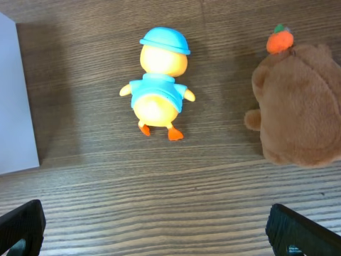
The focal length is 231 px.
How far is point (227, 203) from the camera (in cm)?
25.7
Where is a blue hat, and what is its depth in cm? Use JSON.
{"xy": [165, 39], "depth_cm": 22.9}
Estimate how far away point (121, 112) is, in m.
0.276
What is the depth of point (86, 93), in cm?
28.2
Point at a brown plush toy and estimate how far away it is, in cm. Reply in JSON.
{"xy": [315, 106], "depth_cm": 17.4}
